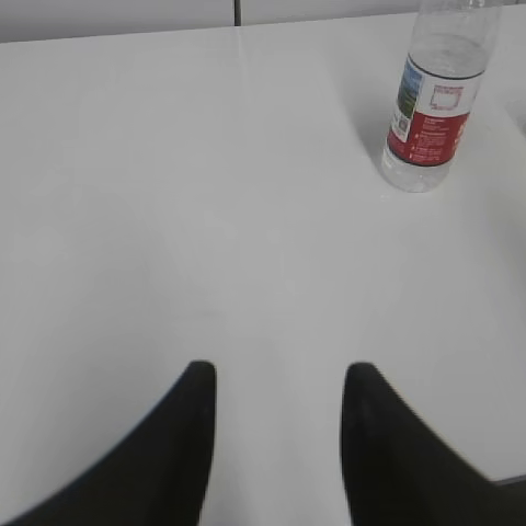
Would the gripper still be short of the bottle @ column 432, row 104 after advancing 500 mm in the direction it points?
no
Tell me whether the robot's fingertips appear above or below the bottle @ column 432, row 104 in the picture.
below
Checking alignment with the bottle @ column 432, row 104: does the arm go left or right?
right
